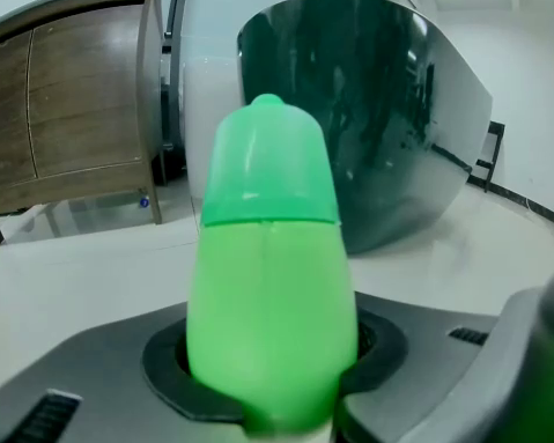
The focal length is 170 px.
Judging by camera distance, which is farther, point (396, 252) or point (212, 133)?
point (212, 133)

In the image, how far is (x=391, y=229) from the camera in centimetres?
41.4

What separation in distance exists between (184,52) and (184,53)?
24 mm

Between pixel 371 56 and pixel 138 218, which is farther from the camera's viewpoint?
pixel 138 218

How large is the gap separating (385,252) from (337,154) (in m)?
0.332

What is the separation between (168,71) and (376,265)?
1.607m

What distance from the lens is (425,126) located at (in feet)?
0.792

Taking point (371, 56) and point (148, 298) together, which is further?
point (148, 298)

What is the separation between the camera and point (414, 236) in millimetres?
516

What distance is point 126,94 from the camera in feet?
0.936

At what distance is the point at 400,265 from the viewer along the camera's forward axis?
403mm

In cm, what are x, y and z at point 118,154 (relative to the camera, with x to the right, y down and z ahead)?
(-42.8, -16.8, 34.7)

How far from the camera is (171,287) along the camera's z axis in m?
0.316

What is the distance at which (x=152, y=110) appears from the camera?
45.5 centimetres

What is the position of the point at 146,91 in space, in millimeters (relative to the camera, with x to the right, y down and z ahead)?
(-383, -366, 348)

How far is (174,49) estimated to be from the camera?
754mm

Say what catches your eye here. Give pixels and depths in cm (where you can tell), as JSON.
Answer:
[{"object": "dark green tub", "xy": [374, 102], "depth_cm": 21.6}, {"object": "cleaner bottle", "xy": [267, 300]}]

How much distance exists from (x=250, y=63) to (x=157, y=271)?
0.474m
